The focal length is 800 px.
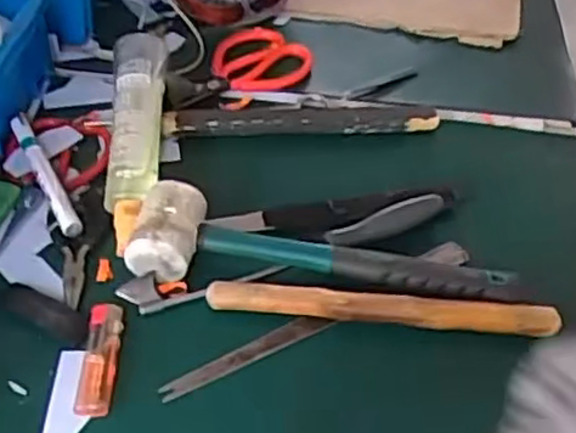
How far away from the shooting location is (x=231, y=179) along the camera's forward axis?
0.716m

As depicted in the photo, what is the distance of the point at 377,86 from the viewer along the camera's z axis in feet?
2.554

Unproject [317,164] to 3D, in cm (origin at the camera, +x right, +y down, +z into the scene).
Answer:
(2.7, -4.6, 72.5)

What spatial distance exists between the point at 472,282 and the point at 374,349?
0.087 metres

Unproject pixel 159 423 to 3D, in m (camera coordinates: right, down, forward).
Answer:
(-0.084, 0.136, 0.521)

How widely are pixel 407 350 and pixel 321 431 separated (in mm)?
83

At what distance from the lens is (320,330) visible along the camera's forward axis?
1.836 feet

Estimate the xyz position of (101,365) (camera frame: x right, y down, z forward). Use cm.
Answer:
(-12.4, 9.9, 53.1)

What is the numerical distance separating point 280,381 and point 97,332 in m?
0.130

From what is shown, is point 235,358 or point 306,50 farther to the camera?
point 306,50

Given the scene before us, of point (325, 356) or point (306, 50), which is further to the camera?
point (306, 50)

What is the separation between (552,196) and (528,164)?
0.152 feet

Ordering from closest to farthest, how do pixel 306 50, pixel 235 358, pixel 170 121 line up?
pixel 235 358, pixel 170 121, pixel 306 50

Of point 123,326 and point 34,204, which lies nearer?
point 123,326

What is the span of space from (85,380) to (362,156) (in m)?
0.328

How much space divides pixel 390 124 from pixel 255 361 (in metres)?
0.274

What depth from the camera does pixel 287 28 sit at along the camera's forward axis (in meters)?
0.825

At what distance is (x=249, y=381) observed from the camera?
54.4cm

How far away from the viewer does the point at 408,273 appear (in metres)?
0.576

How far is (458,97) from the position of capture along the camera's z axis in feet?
2.649

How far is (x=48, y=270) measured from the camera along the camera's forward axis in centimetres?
60.1

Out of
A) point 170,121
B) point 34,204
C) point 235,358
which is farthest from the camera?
point 170,121

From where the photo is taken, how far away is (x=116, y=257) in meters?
0.598
